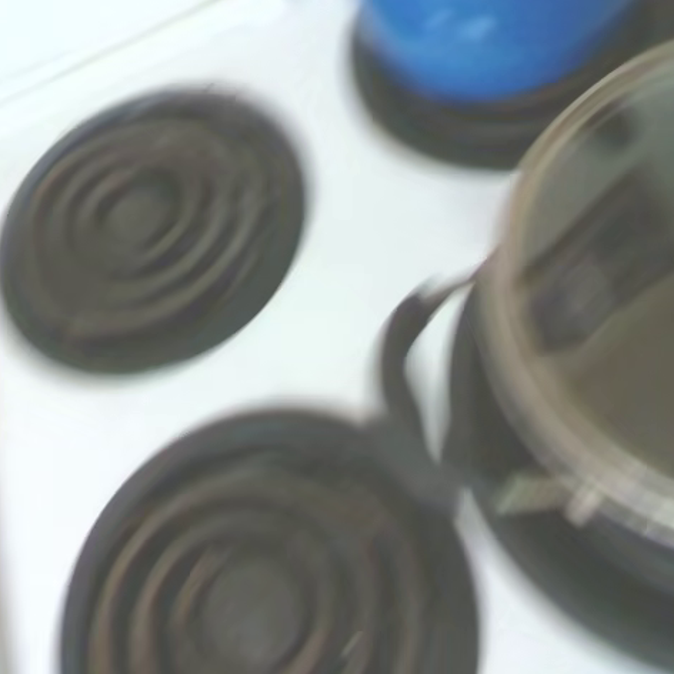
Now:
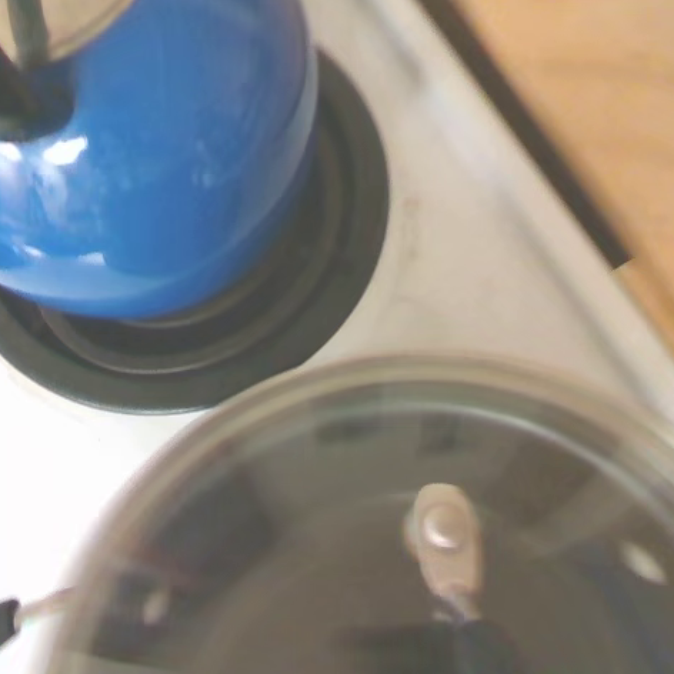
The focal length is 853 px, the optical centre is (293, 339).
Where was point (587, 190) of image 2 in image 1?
out of view
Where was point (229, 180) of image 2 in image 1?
out of view
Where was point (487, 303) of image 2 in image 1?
out of view
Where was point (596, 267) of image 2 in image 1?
out of view
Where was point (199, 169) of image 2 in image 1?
out of view
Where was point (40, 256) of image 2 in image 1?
[454, 1]
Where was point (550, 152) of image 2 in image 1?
out of view
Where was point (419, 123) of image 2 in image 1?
out of view
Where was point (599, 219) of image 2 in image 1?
out of view
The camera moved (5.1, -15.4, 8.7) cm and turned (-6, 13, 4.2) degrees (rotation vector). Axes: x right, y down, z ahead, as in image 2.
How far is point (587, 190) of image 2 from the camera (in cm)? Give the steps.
Match in image 1: out of view, so can't triangulate
Estimated depth ~ 33.4 cm
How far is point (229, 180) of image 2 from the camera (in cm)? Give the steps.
Match in image 1: out of view, so can't triangulate
Estimated depth ~ 26.4 cm
